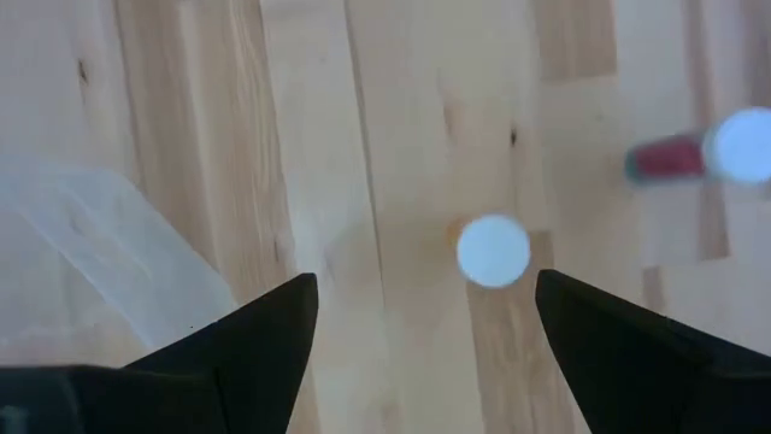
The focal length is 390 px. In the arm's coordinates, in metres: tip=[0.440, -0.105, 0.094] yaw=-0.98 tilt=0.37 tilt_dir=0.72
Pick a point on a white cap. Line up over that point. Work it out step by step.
White cap: at (494, 242)
Going straight down, the gripper lands at: (418, 261)
Offset right in the picture: about 0.026 m
Offset up in the picture: about 0.012 m
Picture right, in the arm's axes = (cos(yaw), sin(yaw)) = (cos(-0.98), sin(-0.98)) = (0.557, -0.830)
Picture up, in the arm's axes = (-sin(yaw), cos(yaw)) = (0.830, 0.557)
Move = offset right * picture right + offset up * picture up = 0.026 * (0.557, -0.830) + 0.012 * (0.830, 0.557) = (0.024, -0.015) m
Goal = tip + move = (0.440, -0.105) + (0.024, -0.015) = (0.464, -0.120) m
Length of the move = sqrt(0.024^2 + (-0.015)^2) = 0.028 m
Already lined up (within 0.02 m)? 0.028 >= 0.02, so no
